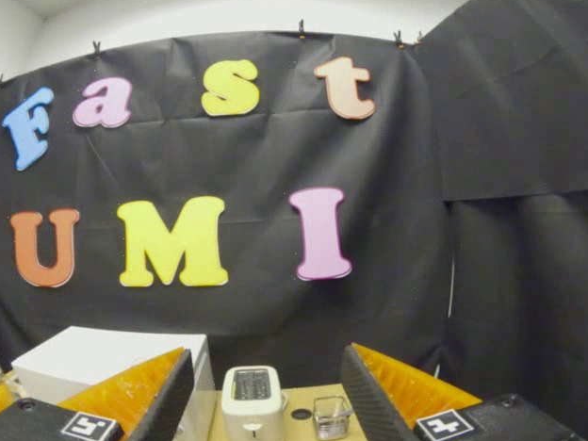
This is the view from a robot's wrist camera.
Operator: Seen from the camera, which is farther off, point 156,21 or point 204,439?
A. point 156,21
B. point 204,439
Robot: A
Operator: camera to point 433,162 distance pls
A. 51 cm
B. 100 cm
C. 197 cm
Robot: B
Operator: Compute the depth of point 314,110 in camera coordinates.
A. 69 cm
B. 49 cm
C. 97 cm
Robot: C
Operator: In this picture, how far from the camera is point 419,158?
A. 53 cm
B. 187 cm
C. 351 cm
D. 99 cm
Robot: D
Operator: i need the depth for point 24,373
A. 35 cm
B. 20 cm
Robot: A
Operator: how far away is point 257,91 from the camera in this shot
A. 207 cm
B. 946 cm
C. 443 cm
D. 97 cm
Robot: D
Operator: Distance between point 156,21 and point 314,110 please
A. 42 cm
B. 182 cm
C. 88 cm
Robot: C
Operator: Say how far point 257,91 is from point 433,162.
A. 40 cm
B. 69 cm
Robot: B
